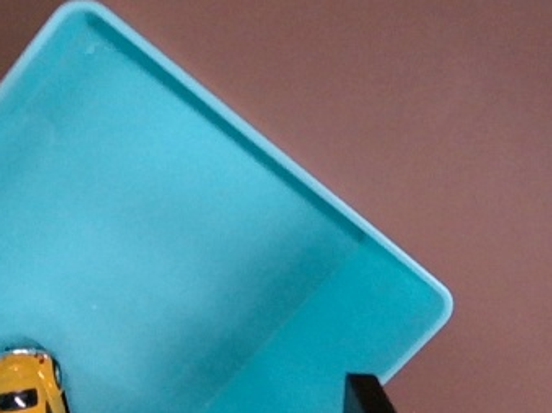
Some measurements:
For alignment with the turquoise bin seen at (109, 220), what lateral step should the arm take (cm)? Format: JSON Count right as positive. -> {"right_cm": -5}
find the forward offset of the turquoise bin seen at (109, 220) from the fingertips along the approach axis
[cm] Format: JSON -> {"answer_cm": 23}
